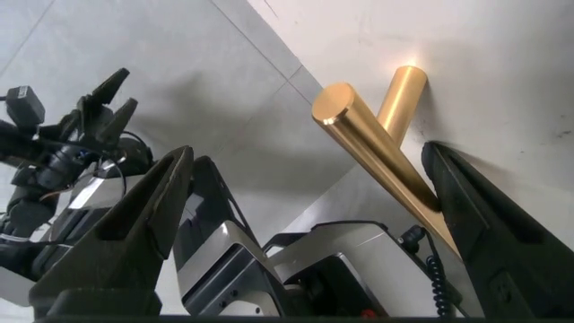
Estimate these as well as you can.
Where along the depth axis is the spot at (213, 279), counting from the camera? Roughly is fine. 48 cm
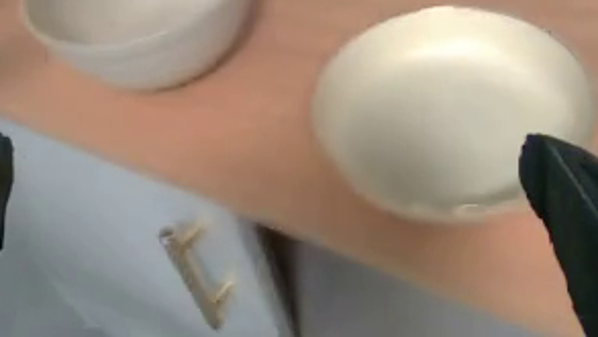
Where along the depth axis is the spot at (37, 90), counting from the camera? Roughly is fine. 47 cm
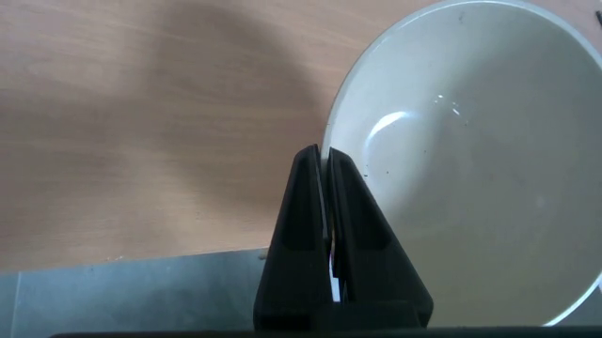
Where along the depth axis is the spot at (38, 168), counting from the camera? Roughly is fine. 15 cm
